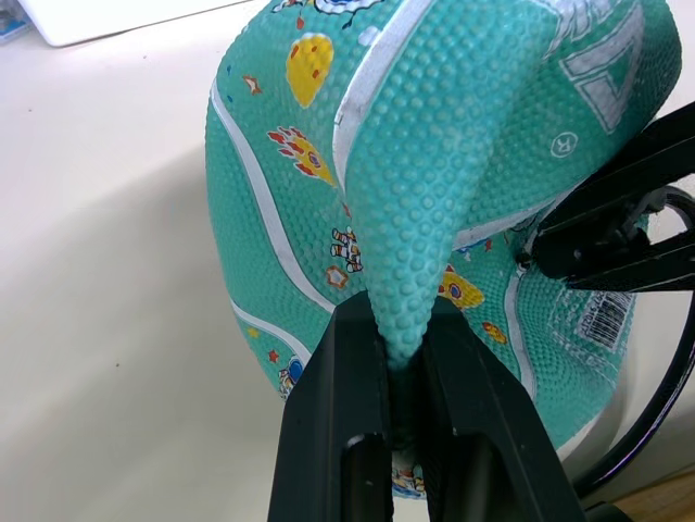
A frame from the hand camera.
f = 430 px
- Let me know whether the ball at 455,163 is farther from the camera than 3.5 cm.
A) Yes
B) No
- A) Yes
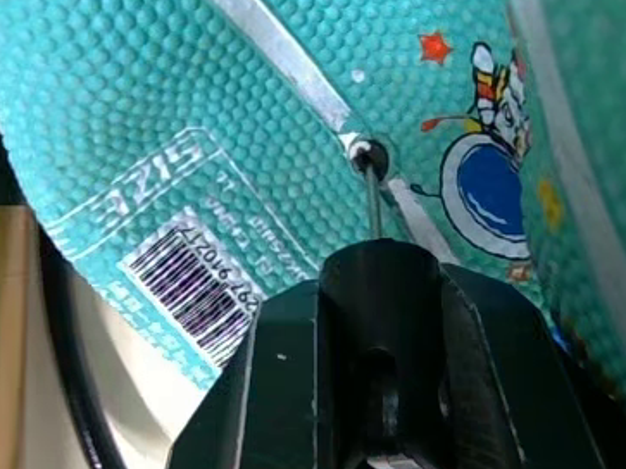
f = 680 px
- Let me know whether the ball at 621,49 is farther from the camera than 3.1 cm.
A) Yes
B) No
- A) Yes
